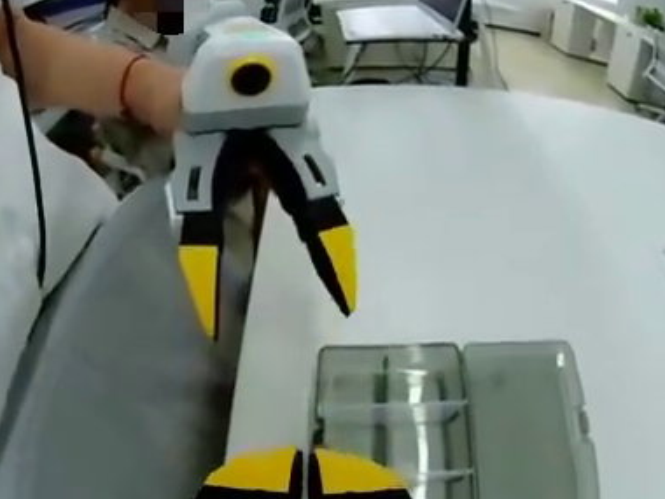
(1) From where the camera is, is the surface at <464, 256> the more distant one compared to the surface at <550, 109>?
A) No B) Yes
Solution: A
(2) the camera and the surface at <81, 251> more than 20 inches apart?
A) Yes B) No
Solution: B
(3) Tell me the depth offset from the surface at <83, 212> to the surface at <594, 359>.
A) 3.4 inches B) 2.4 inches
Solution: B
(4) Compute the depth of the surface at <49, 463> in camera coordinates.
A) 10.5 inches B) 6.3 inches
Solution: B
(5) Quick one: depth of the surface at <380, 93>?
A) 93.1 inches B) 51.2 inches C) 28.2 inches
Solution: C
